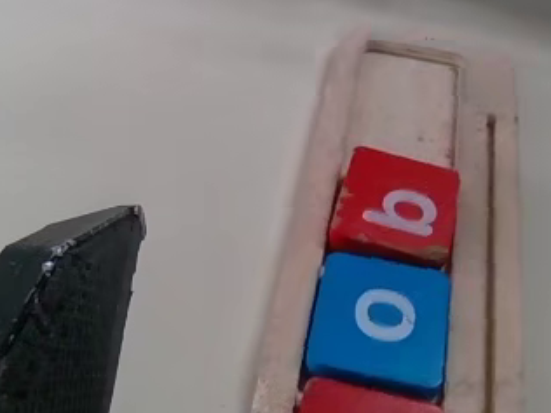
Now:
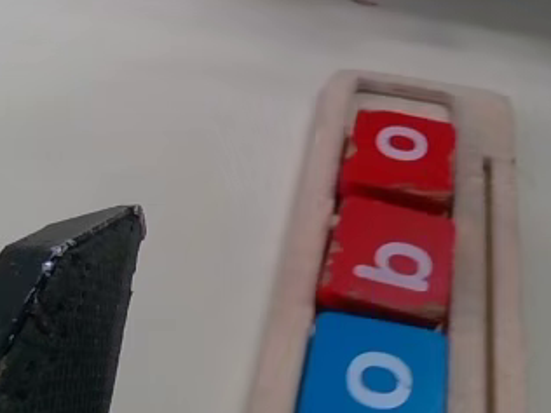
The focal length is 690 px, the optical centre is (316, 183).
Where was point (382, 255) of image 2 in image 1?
[389, 201]
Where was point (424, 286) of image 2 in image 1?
[429, 231]
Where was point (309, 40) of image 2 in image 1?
[320, 2]
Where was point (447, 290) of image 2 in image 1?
[450, 234]
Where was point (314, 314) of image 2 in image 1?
[324, 255]
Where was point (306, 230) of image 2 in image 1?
[316, 179]
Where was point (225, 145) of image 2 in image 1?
[239, 100]
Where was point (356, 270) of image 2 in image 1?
[364, 215]
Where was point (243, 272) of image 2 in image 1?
[256, 217]
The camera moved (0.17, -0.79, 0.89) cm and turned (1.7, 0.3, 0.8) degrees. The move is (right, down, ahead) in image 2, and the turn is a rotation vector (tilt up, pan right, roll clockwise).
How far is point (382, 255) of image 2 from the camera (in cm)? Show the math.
Same point in image 1: (389, 201)
Lens distortion: small
With the camera's turn undone = (389, 201) rotated by (-1.7, -0.3, -0.8) degrees = (386, 220)
Disparity in y = 220 - 255 = -35 px
Pixels from centre = 220 - 183 = 37 px
Depth = (focal length · move down - pixels from centre · move ahead) / disparity = (690 · (-0.79) - 37 · 0.89) / (-35) = (-545.1 - 32.93) / (-35) = -578.03 / (-35) = 16.5 cm
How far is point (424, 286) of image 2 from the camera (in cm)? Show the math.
Same point in image 1: (429, 231)
Lens distortion: small
With the camera's turn undone = (429, 231) rotated by (-1.7, -0.3, -0.8) degrees = (426, 250)
Disparity in y = 250 - 286 = -36 px
Pixels from centre = 250 - 183 = 67 px
Depth = (focal length · move down - pixels from centre · move ahead) / disparity = (690 · (-0.79) - 67 · 0.89) / (-36) = (-545.1 - 59.63) / (-36) = -604.73 / (-36) = 16.8 cm
